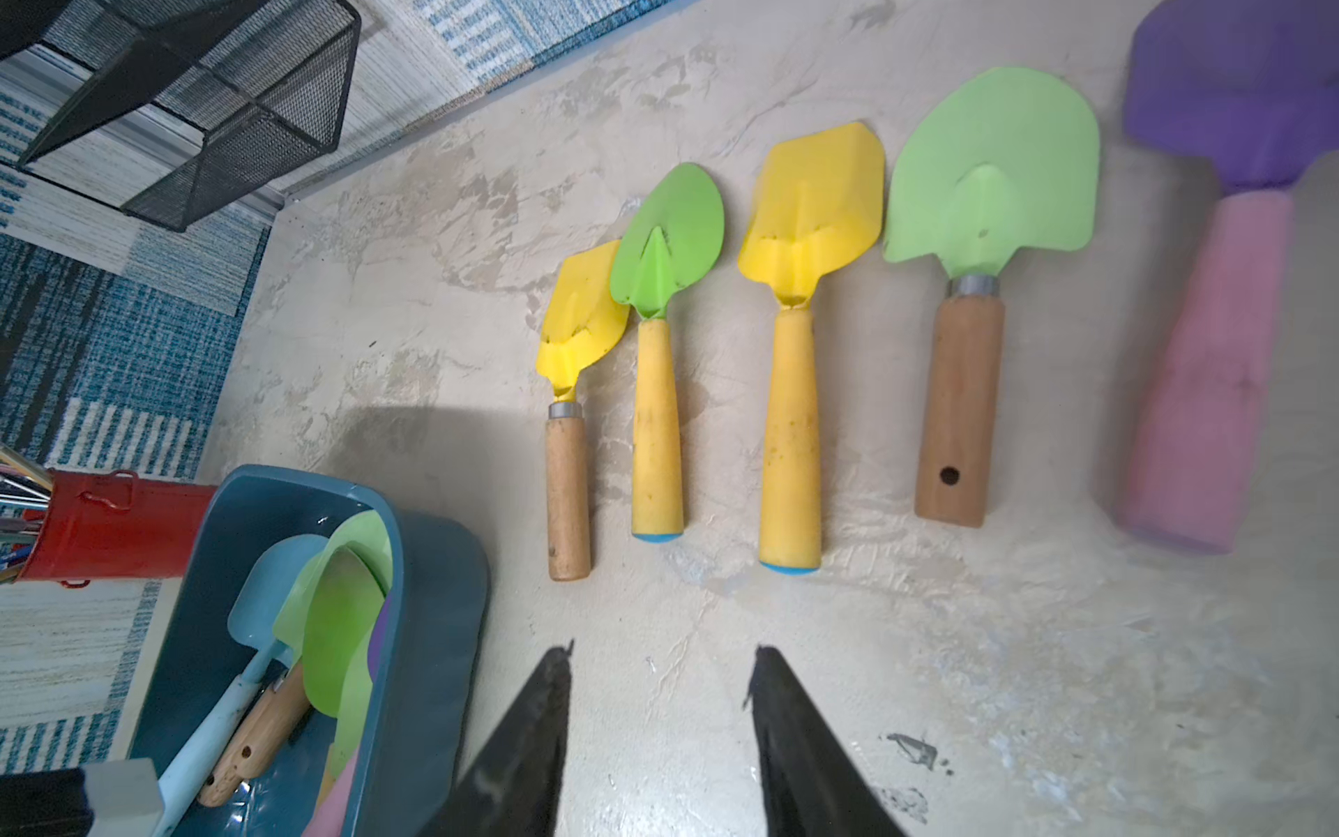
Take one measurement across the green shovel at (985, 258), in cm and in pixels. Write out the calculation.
Physical span: about 19.2 cm
Edge pixels: (952, 522), (1010, 68)
Apparent span = sqrt((1010 - 952)^2 + (522 - 68)^2) = 458 px
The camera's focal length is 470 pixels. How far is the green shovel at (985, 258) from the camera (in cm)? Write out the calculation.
Distance = focal length * physical span / apparent span = 470 * 19.2 / 458 = 19.7 cm
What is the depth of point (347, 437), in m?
0.407
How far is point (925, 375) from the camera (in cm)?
19.8
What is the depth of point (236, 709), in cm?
33.5
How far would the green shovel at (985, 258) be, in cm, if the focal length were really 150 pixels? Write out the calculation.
Distance = focal length * physical span / apparent span = 150 * 19.2 / 458 = 6.3 cm
